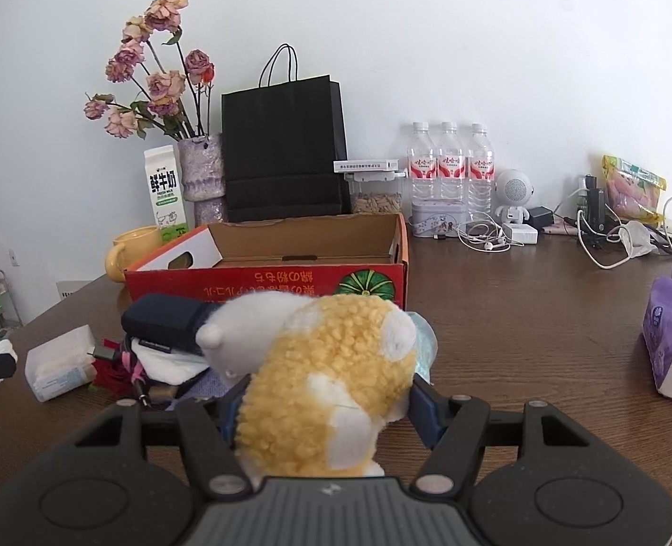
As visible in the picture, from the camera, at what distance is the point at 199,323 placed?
272 millimetres

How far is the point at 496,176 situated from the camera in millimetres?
702

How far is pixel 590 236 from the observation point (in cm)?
59.4

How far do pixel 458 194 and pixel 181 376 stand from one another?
0.633 metres

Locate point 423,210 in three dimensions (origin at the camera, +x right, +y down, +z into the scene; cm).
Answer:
(16.2, -11.8, 63.8)

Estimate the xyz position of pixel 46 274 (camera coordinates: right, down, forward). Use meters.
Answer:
(-1.224, -0.019, 1.121)

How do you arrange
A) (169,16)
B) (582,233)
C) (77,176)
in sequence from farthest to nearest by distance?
(77,176), (582,233), (169,16)

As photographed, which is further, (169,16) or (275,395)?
(169,16)

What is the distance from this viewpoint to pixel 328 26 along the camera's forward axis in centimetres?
65.6

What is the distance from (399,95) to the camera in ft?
2.264

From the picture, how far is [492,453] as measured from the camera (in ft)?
0.607

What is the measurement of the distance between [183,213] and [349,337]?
72.2 centimetres

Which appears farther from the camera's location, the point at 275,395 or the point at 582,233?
the point at 582,233

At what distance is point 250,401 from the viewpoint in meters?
0.098

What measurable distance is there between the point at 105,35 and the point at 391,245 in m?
1.095

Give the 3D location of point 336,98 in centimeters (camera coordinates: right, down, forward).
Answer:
(0.2, -35.6, 65.5)

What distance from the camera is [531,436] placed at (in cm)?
6.7

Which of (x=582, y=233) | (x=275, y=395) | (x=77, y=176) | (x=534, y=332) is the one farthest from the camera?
(x=77, y=176)

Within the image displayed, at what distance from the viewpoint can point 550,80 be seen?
0.597 m

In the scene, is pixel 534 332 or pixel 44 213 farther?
pixel 44 213

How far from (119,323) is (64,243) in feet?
3.231

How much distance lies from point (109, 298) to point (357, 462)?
0.540 metres

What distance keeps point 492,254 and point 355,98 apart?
0.445 meters
